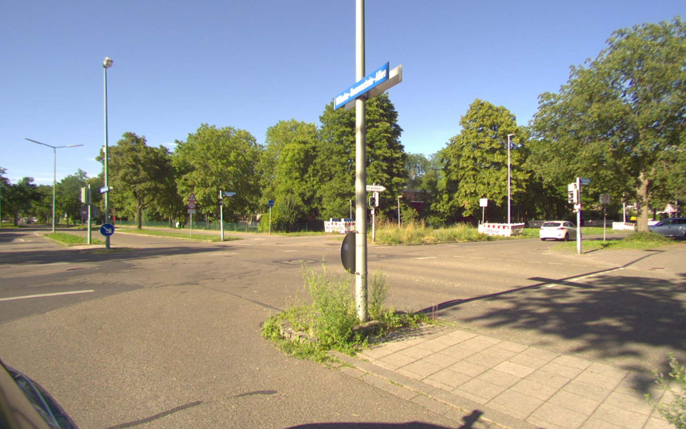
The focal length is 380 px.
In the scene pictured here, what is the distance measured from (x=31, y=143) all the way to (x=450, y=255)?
39.8 metres

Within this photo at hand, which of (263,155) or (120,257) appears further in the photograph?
(263,155)

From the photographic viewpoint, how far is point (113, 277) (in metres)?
9.70

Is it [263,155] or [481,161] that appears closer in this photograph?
[481,161]

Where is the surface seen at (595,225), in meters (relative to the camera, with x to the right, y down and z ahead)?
(47.85, 1.95, 71.92)

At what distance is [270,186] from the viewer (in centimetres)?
6700

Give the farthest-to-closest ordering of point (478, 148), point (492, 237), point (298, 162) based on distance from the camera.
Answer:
1. point (478, 148)
2. point (298, 162)
3. point (492, 237)

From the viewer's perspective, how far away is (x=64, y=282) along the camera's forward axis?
9.06 meters

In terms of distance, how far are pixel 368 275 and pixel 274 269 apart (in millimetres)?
2973

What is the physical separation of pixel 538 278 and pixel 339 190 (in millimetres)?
34058

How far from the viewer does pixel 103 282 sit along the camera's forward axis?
9.04m

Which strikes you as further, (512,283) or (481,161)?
(481,161)

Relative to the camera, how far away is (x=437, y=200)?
48160mm

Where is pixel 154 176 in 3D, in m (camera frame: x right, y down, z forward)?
(-22.82, -4.52, 45.92)

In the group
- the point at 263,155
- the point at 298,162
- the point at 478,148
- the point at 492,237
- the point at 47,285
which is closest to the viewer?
the point at 47,285

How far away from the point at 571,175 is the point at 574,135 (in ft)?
7.77

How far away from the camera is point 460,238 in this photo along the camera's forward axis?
28219 millimetres

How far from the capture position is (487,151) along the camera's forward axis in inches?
2079

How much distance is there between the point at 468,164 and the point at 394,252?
3658 cm

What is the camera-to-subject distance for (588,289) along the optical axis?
817 centimetres

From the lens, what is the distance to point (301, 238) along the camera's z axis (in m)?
30.9

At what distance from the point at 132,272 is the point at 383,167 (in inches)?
1386

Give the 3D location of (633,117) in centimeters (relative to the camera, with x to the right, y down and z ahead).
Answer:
(1456, -472, 1897)
